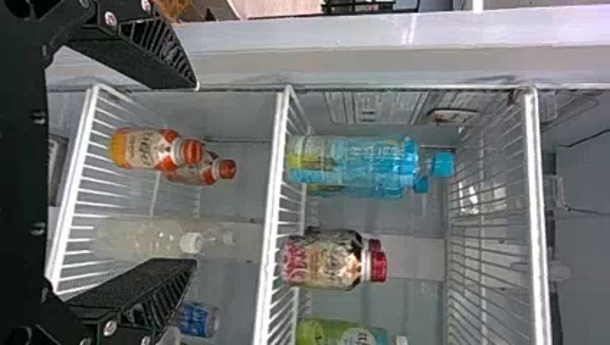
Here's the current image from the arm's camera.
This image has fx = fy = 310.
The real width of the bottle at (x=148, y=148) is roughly 0.06 m.
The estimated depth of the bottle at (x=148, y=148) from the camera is 0.45 m.
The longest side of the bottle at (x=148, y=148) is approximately 0.13 m.
